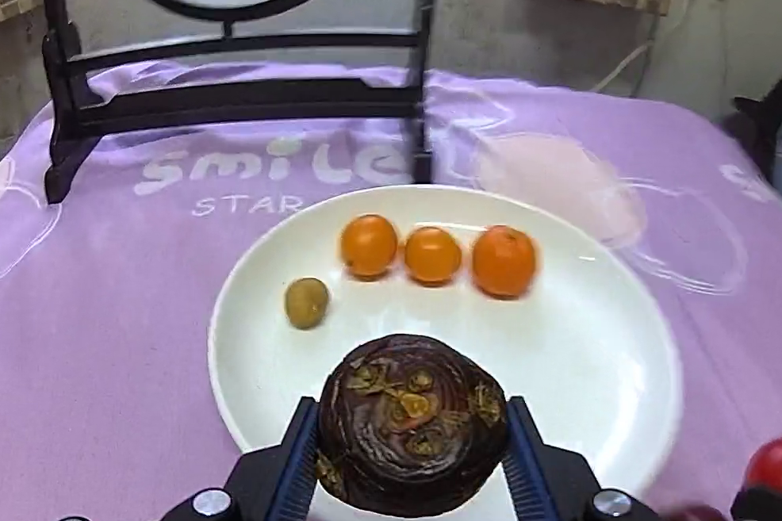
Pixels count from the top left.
Prompt: With view-space z negative in front of the camera, would the small orange fruit at pixel (503, 257) or the dark brown fruit at pixel (415, 435) have a z of smaller magnitude? Answer the dark brown fruit at pixel (415, 435) or the small orange fruit at pixel (503, 257).
Response: The dark brown fruit

Prompt: Treating the image as a 2D array with row 0 at the bottom, is the small orange fruit at pixel (503, 257) in a lower-numbered row than the dark brown fruit at pixel (415, 435)?
Response: No

